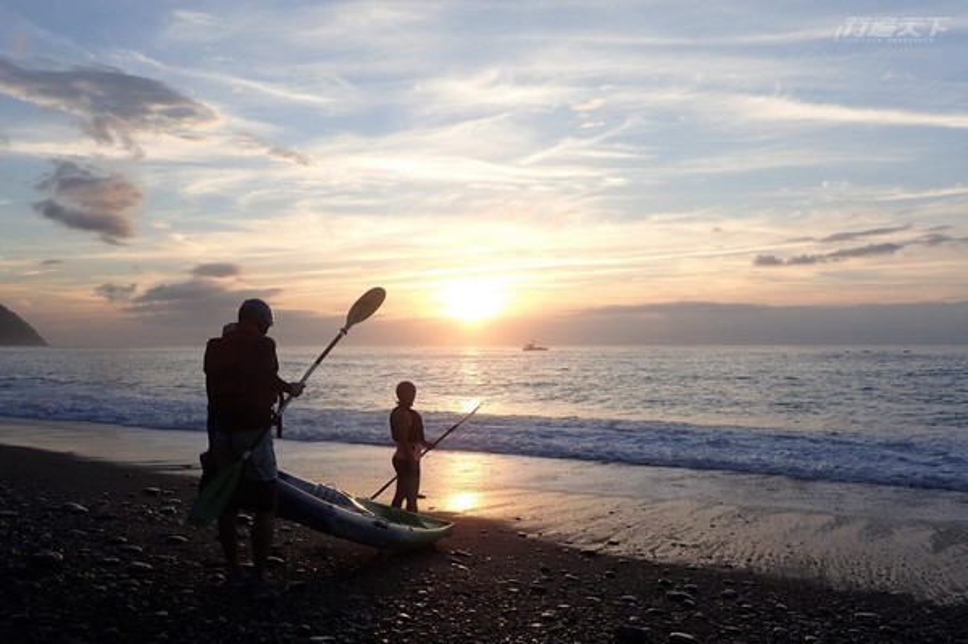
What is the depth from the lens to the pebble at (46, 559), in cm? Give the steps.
Edges: (30, 558), (63, 558)
Real size parallel to the image plane ~ 25.3 cm
Apparent size = 63 - 30 = 33 px
Focal length ~ 780 px
Distance from the camera = focal length * real size / apparent size = 780 * 25.3 / 33 = 598.0 cm
